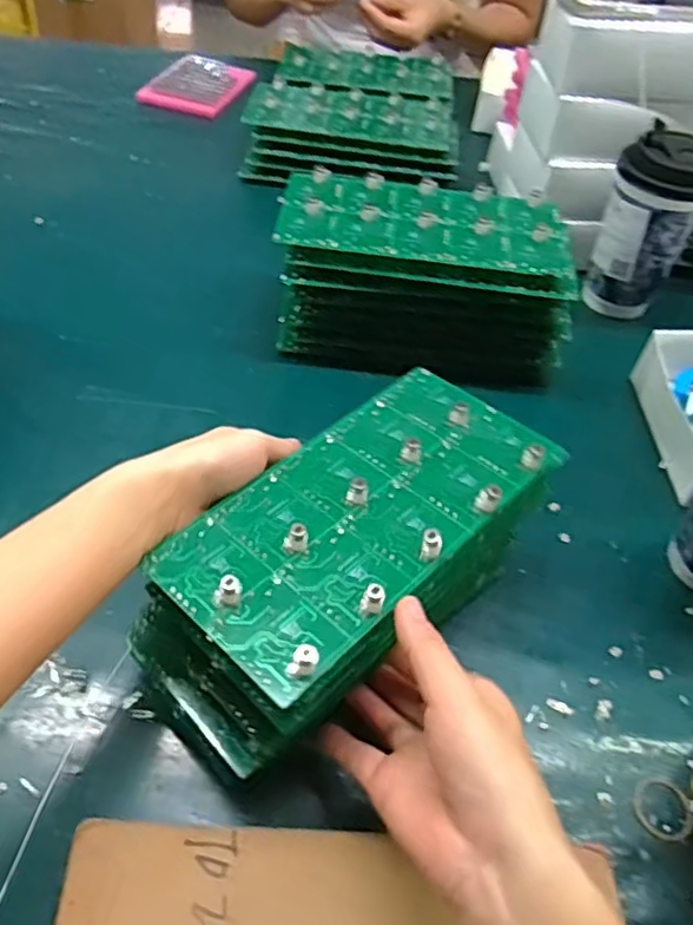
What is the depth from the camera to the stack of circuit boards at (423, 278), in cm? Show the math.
Edges: (273, 240), (577, 277)
True span across the view ≈ 25.9 cm
Span in pixels = √((577 - 273)² + (277 - 240)²) = 306 px
Focal length ≈ 710 px
Distance from the camera = focal length · true span / span in pixels = 710 · 25.9 / 306 = 60.1 cm
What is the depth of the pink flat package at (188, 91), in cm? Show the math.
Edges: (135, 99), (256, 74)
True span across the view ≈ 16.6 cm
Span in pixels = √((256 - 135)² + (99 - 74)²) = 124 px
Distance from the camera = focal length · true span / span in pixels = 710 · 16.6 / 124 = 95.0 cm
